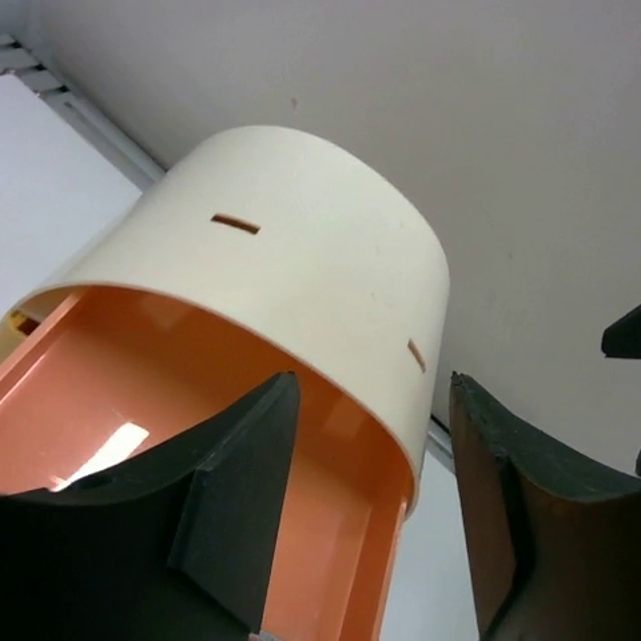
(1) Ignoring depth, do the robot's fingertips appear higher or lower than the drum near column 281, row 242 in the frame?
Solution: In the frame, the robot's fingertips appear lower than the drum near column 281, row 242.
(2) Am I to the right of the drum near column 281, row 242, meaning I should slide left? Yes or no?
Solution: yes
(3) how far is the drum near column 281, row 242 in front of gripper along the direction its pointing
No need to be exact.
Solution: 4 inches more.
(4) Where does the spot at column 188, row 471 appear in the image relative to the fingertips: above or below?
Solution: The spot at column 188, row 471 appears below the fingertips in the image.
